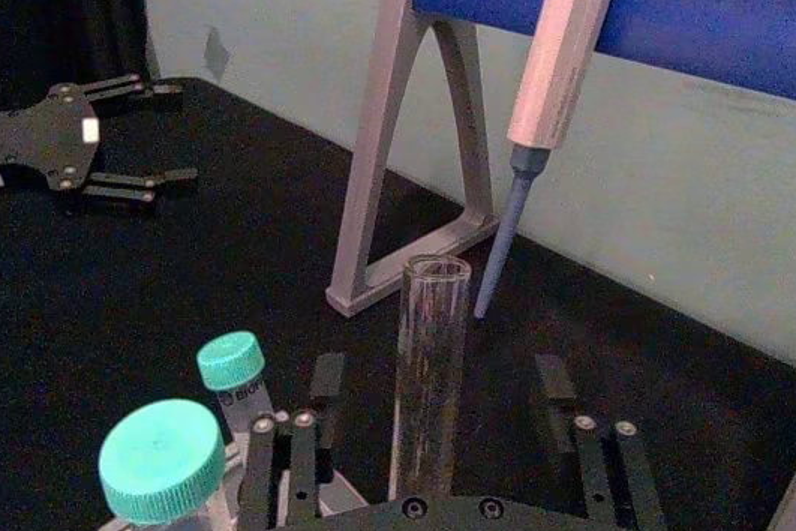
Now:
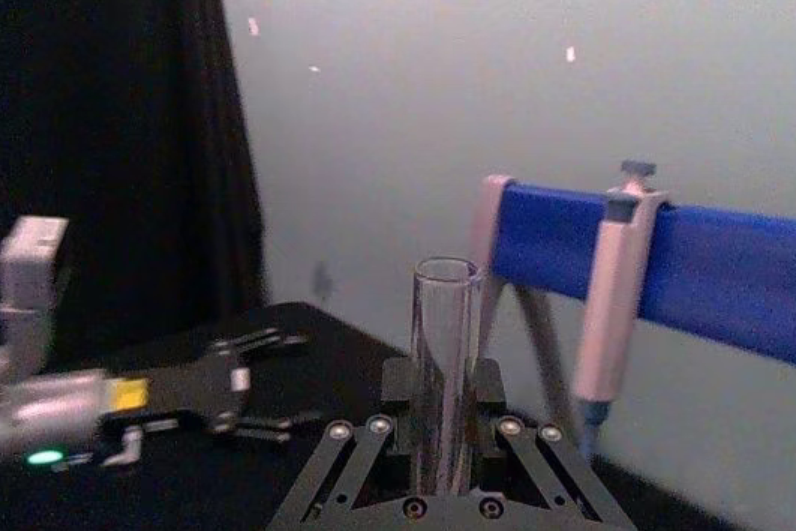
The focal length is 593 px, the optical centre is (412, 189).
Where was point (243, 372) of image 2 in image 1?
[94, 123]
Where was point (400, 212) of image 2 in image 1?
out of view
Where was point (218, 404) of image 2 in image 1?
[61, 157]
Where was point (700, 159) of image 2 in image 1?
out of view
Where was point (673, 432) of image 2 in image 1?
[596, 205]
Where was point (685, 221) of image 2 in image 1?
out of view
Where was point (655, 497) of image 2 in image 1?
[569, 269]
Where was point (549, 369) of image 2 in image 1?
[470, 137]
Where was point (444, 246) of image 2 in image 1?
[356, 3]
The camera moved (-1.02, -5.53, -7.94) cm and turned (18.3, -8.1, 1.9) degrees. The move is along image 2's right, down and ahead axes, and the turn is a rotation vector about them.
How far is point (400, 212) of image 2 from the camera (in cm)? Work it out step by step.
In image 1: out of view, so can't triangulate
Estimated depth ~ 72.5 cm
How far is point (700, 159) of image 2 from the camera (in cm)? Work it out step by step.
In image 1: out of view, so can't triangulate
Estimated depth ~ 42.3 cm
